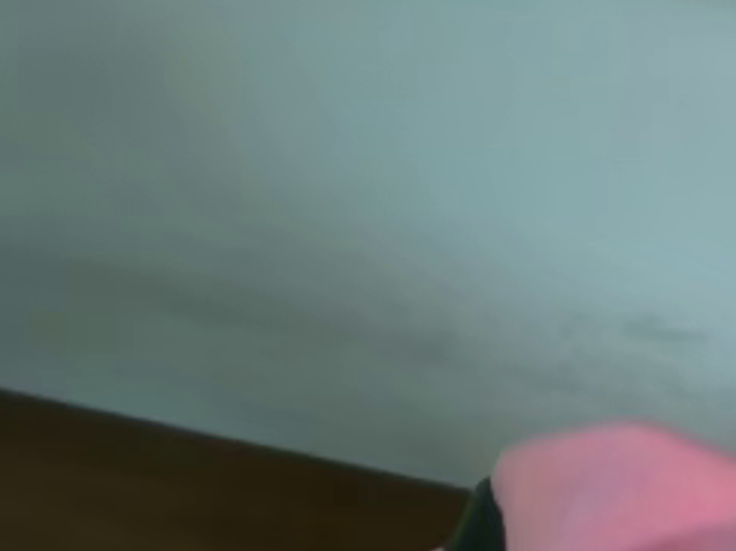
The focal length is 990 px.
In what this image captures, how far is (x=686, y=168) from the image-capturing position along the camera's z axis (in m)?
0.395

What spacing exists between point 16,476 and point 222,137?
29.0 cm

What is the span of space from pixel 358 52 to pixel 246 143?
0.282ft

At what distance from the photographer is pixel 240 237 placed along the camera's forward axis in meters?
0.523

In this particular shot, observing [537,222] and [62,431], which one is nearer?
[537,222]

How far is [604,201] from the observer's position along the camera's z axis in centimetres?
42.4

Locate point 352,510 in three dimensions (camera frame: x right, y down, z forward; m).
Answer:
(-0.005, 0.137, 0.609)

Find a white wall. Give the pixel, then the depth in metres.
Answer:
[583, 149], 0.407 metres

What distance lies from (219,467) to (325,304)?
0.159 metres

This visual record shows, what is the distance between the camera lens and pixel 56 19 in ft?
1.515

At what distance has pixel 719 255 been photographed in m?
0.421

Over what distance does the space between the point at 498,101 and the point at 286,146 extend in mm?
110

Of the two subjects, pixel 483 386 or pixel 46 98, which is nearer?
pixel 46 98

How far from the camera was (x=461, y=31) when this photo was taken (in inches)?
15.23

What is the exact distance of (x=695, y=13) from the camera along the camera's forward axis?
343 mm

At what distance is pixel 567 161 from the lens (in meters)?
0.414

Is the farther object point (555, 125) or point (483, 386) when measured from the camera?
point (483, 386)

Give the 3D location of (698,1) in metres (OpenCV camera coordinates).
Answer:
(0.121, -0.100, 0.340)
